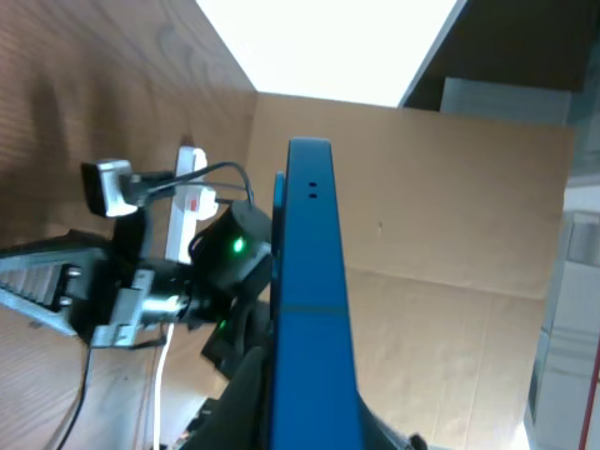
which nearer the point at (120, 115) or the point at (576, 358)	the point at (120, 115)
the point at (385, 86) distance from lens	87.4 centimetres
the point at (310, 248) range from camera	8.7 centimetres
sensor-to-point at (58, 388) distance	40.8 centimetres
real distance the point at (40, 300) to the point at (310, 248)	26.2 centimetres
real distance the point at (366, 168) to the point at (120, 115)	64.9 centimetres
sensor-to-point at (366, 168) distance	98.4 centimetres
